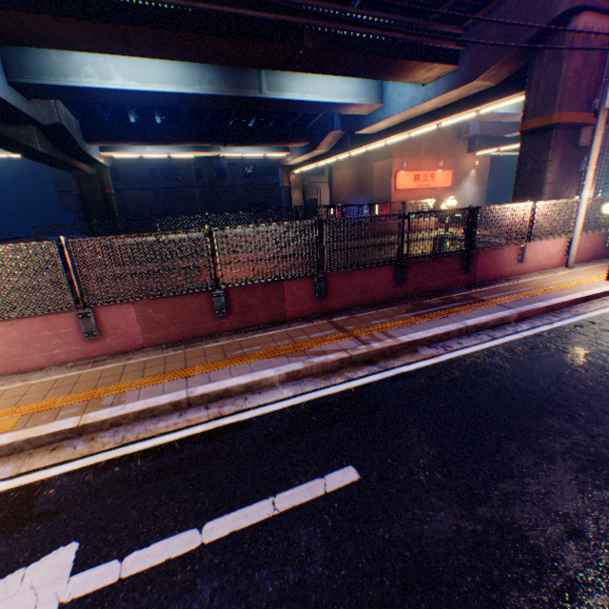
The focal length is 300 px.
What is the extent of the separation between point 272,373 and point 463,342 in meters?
3.90

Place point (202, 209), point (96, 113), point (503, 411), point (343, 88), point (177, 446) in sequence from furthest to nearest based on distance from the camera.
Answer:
point (202, 209), point (96, 113), point (343, 88), point (503, 411), point (177, 446)

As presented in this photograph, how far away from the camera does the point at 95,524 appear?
2.95 meters

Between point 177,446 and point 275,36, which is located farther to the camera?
point 275,36

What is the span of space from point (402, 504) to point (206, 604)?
184 centimetres

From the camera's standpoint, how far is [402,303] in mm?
7922

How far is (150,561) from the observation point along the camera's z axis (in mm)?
2604

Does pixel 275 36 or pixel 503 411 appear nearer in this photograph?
pixel 503 411

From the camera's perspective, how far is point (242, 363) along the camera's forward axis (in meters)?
5.38

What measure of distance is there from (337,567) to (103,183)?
38429 millimetres

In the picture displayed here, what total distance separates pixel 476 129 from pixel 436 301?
27.8m

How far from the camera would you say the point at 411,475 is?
3268mm

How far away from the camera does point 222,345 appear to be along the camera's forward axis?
20.1 ft

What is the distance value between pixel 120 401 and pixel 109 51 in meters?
12.1

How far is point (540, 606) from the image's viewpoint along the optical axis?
2178mm

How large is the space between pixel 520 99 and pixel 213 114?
20.0m

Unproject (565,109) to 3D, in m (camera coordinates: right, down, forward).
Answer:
(9.09, -6.78, 10.60)

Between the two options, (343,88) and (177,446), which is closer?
(177,446)

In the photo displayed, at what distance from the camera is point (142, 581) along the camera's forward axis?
2.47m

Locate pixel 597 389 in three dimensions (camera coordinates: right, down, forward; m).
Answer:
(4.29, 1.25, 4.46)

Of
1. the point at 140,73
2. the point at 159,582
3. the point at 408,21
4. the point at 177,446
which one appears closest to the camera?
the point at 159,582

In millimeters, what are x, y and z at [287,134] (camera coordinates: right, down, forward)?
(-1478, -15078, 27031)

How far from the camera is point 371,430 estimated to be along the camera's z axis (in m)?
3.94
